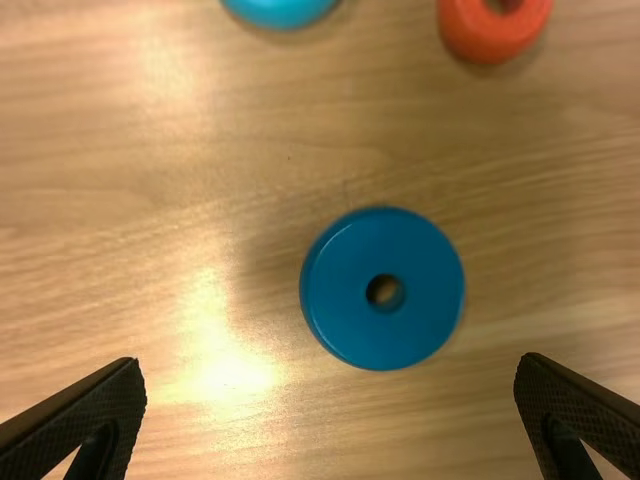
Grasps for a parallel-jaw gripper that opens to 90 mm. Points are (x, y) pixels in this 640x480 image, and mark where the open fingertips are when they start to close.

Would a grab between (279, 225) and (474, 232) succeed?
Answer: No

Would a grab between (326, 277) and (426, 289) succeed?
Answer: No

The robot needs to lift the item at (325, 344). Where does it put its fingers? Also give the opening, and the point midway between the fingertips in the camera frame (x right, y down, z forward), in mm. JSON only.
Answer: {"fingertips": [[298, 347], [457, 217]], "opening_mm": 87, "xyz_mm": [23, 19, 167]}

